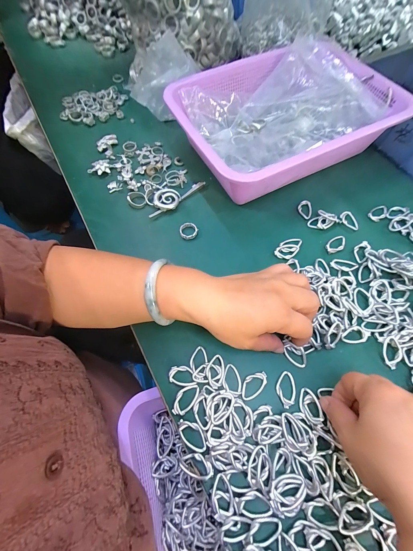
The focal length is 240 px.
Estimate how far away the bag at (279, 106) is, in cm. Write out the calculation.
Endpoints: (205, 140), (351, 73)
Real size ≈ 24.5 cm
Size in pixels = √((351 - 205)² + (140 - 73)²) = 161 px
Distance = focal length × real size / size in pixels = 240 × 24.5 / 161 = 36.5 cm
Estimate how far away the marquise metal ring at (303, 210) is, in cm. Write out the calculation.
Endpoints: (305, 200), (305, 220)
Real size ≈ 2.9 cm
Size in pixels = 220 - 200 = 20 px
Distance = focal length × real size / size in pixels = 240 × 2.9 / 20 = 34.8 cm
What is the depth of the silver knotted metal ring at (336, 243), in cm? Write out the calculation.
Endpoints: (325, 248), (345, 241)
Real size ≈ 2.8 cm
Size in pixels = √((345 - 325)² + (248 - 241)²) = 21 px
Distance = focal length × real size / size in pixels = 240 × 2.8 / 21 = 32.0 cm
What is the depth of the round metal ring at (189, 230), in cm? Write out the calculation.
Endpoints: (178, 231), (198, 231)
Real size ≈ 2.7 cm
Size in pixels = 198 - 178 = 20 px
Distance = focal length × real size / size in pixels = 240 × 2.7 / 20 = 32.4 cm
